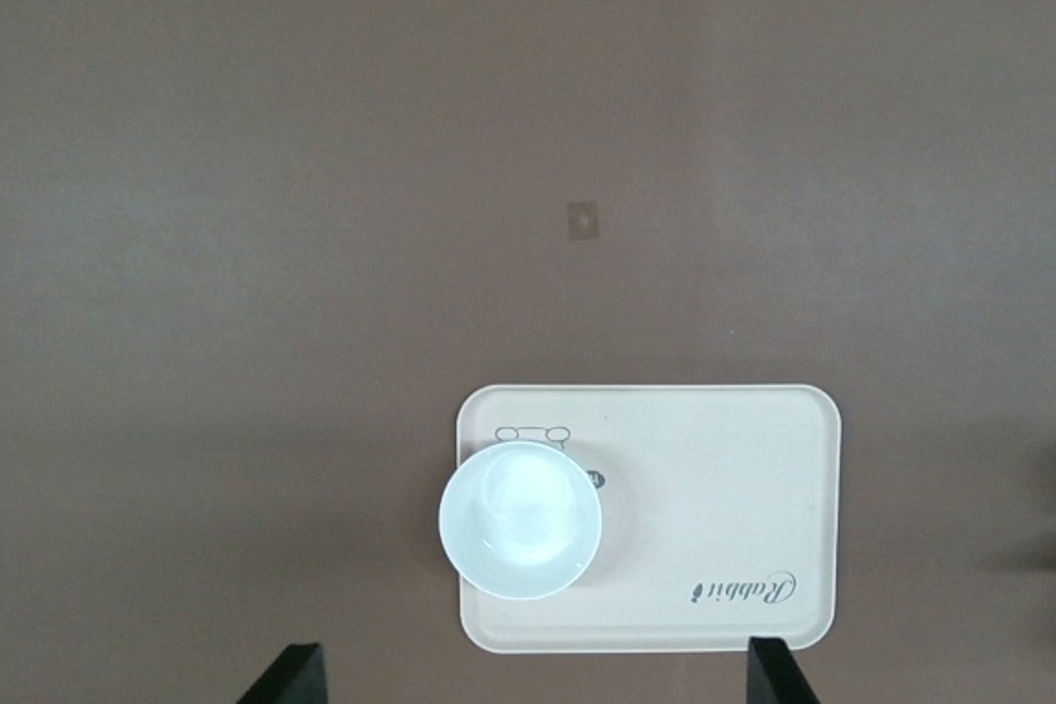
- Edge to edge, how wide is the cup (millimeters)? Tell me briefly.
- Just about 118 millimeters.
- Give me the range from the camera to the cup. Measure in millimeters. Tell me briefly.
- It's 558 millimeters away.
